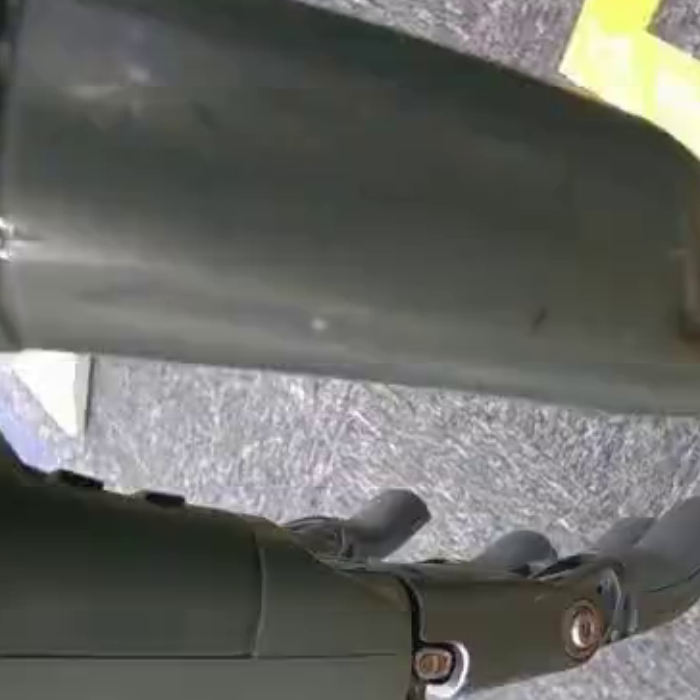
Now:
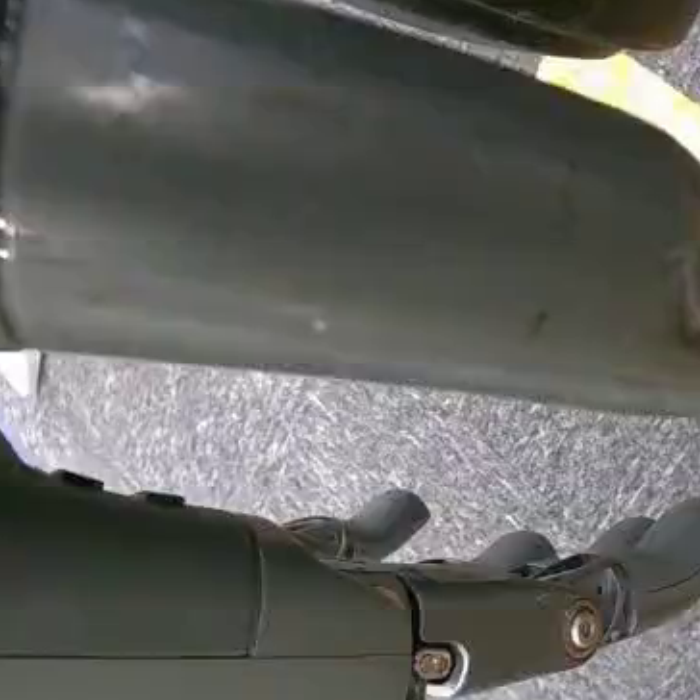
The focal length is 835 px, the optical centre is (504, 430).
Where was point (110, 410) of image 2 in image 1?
[157, 443]
